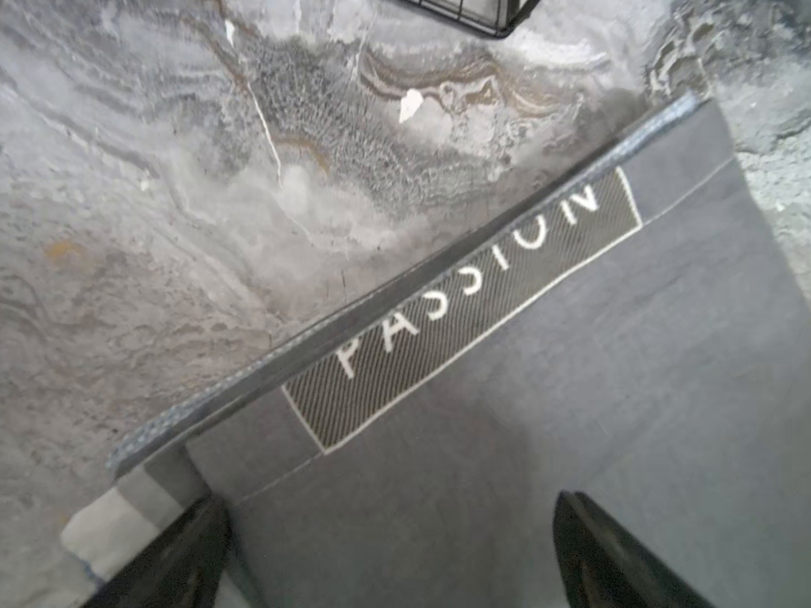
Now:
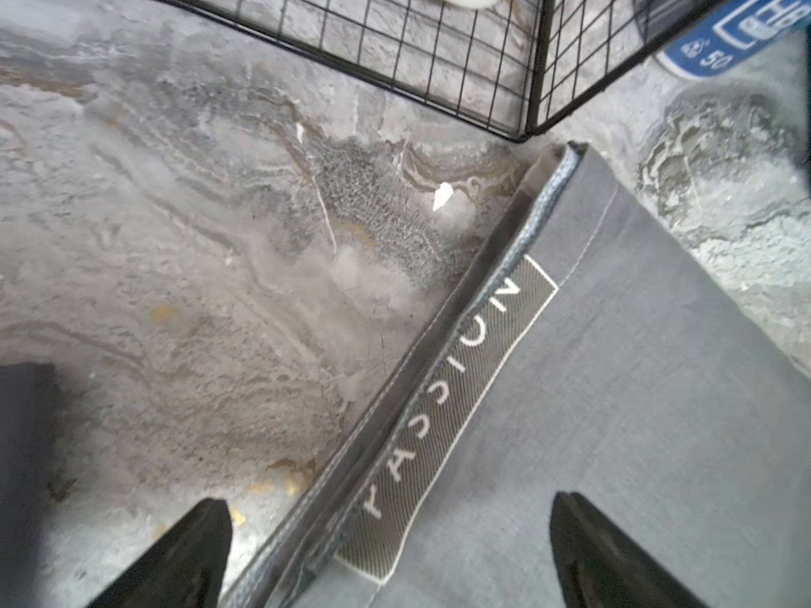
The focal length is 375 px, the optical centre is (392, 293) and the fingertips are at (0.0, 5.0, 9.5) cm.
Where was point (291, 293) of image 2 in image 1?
[225, 222]
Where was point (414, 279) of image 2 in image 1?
[380, 204]
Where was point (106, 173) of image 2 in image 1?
out of view
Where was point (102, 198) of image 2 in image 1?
out of view
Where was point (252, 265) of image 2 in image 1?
[174, 190]
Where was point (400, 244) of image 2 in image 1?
[361, 162]
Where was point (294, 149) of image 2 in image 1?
[223, 51]
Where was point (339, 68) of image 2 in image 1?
out of view
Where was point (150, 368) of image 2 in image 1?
[45, 318]
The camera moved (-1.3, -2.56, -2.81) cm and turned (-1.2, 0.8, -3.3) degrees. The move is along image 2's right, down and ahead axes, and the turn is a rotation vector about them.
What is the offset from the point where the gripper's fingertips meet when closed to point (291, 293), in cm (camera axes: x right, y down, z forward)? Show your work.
Match in image 1: (225, 222)
Lens distortion: small
Without the rotation = (225, 222) rotated by (1.2, -0.8, 3.3) degrees = (223, 204)
Disparity in y = 204 - 293 = -89 px
Pixels from centre = 204 - 293 = -89 px
Depth = (focal length * move down - pixels from centre * move ahead) / disparity = (375 * (-2.56) - (-89) * (-2.81)) / (-89) = (-960 - 250.09) / (-89) = -1210.09 / (-89) = 13.6 cm
Right of the camera = (x - centre x) * depth / focal length = (291 - 392) * 13.6 / 375 = -3.7 cm
Down from the camera = (y - centre y) * depth / focal length = (293 - 293) * 13.6 / 375 = 0.0 cm
Offset = (right, down, depth) - fingertips = (-3.7, 0.0, 13.6) - (0.0, 5.0, 9.5) = (-3.7, -5.0, 4.1) cm
Between the fingers? no
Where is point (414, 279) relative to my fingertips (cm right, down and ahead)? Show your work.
Match in image 1: (380, 204)
Lens distortion: small
Without the rotation = (380, 204) rotated by (1.2, -0.8, 3.3) degrees = (380, 195)
Disparity in y = 195 - 279 = -84 px
Pixels from centre = 195 - 293 = -98 px
Depth = (focal length * move down - pixels from centre * move ahead) / disparity = (375 * (-2.56) - (-98) * (-2.81)) / (-84) = (-960 - 275.38) / (-84) = -1235.38 / (-84) = 14.7 cm
Right of the camera = (x - centre x) * depth / focal length = (414 - 392) * 14.7 / 375 = 0.9 cm
Down from the camera = (y - centre y) * depth / focal length = (279 - 293) * 14.7 / 375 = -0.5 cm
Offset = (right, down, depth) - fingertips = (0.9, -0.5, 14.7) - (0.0, 5.0, 9.5) = (0.9, -5.5, 5.2) cm
Between the fingers? no
